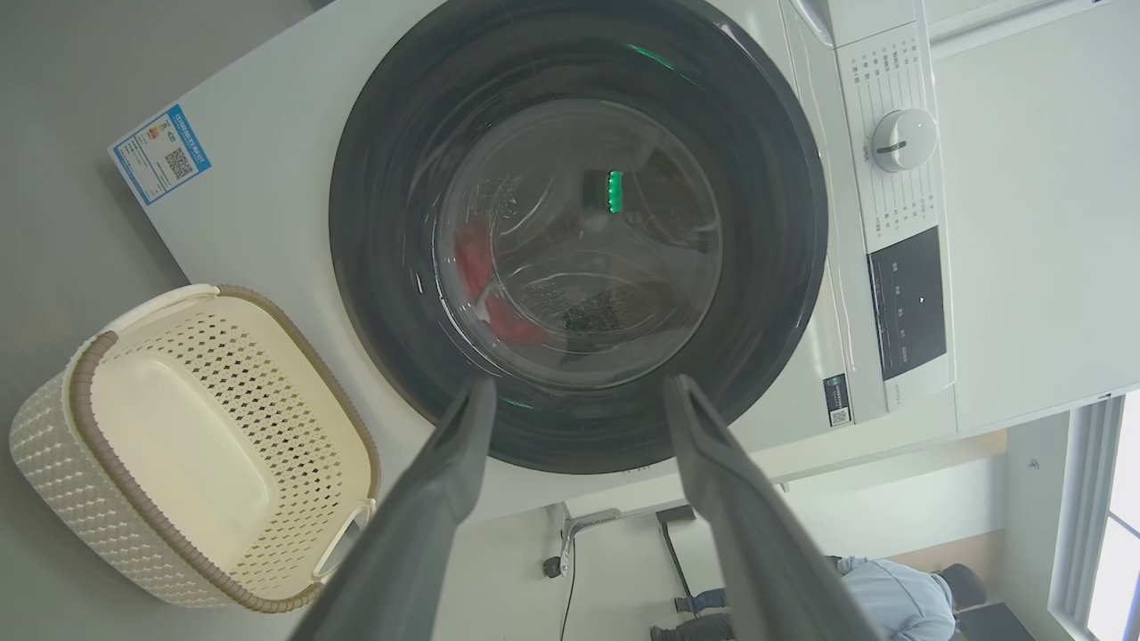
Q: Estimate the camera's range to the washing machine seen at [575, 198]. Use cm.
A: 44.1 centimeters
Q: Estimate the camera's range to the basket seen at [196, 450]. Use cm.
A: 44.4 centimeters
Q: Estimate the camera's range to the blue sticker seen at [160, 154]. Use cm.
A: 39.5 centimeters
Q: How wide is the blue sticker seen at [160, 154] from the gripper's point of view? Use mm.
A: 60 millimeters
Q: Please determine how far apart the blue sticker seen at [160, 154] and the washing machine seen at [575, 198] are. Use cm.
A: 39.9 centimeters
